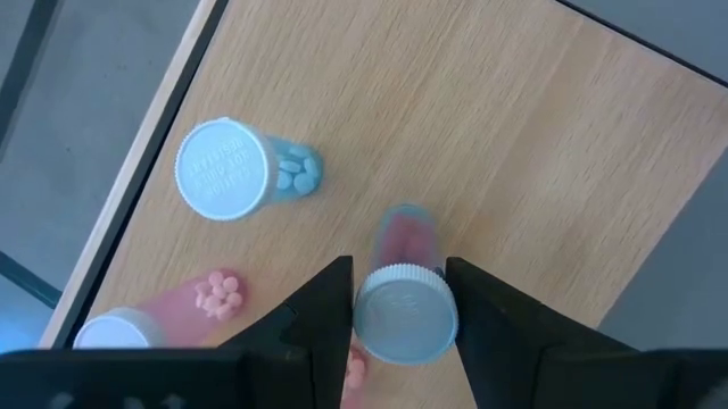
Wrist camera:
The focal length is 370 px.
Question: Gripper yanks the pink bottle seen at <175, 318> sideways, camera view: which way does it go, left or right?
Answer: right

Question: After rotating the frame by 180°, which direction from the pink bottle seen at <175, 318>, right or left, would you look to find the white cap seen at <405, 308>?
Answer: left

